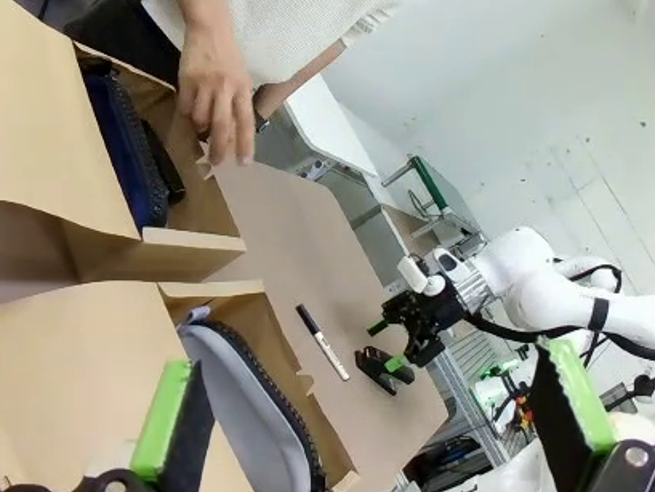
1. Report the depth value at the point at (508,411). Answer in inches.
It's 84.0 in away.
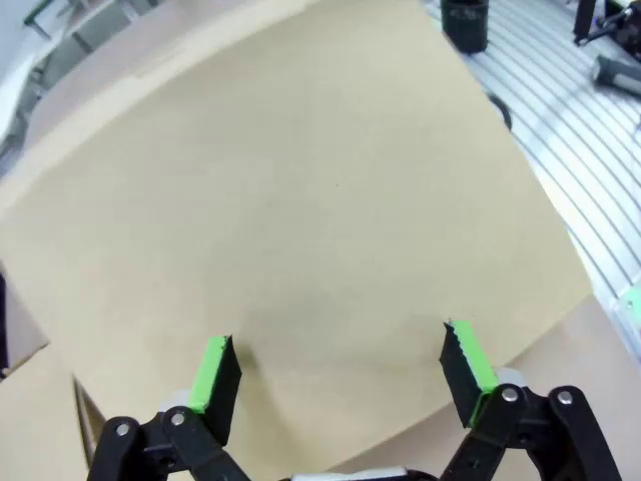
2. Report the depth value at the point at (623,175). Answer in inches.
It's 14.5 in away.
